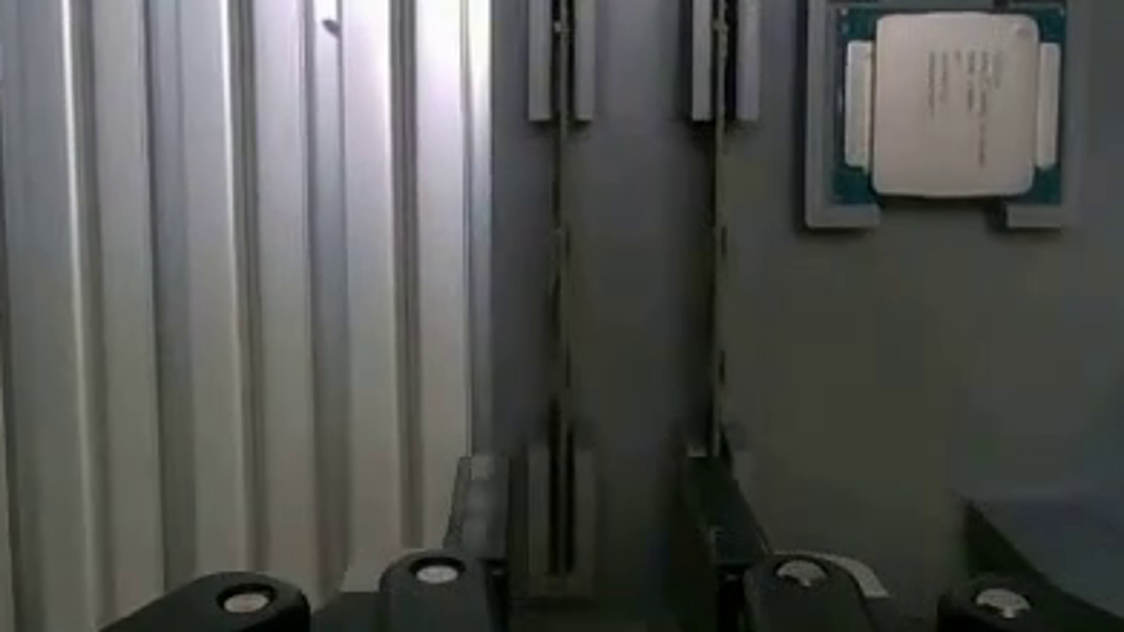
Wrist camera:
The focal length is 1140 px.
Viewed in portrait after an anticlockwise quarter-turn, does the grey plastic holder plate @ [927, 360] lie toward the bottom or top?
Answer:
Top.
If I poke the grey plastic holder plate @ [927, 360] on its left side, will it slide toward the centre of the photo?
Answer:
No.
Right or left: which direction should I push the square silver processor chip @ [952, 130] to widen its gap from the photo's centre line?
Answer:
Right.
